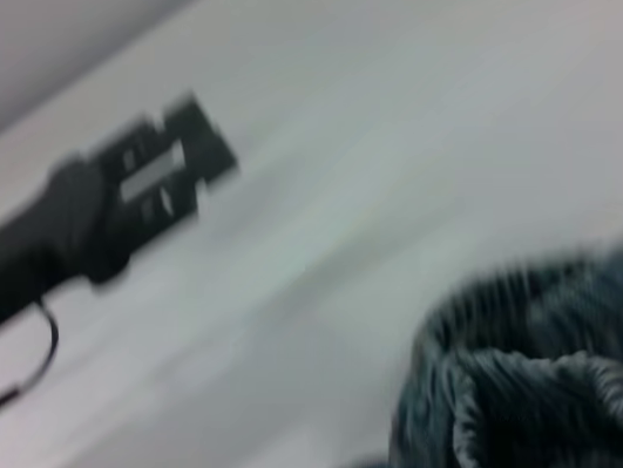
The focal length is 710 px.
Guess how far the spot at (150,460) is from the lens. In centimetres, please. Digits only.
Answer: 35
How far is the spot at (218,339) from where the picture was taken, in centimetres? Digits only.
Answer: 39
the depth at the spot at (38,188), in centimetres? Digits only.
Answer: 53
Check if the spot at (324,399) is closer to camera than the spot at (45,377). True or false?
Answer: true
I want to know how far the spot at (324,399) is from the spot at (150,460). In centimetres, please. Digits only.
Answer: 9
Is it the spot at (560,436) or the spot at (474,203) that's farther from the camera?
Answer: spot at (474,203)
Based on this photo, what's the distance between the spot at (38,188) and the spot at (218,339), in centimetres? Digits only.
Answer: 23
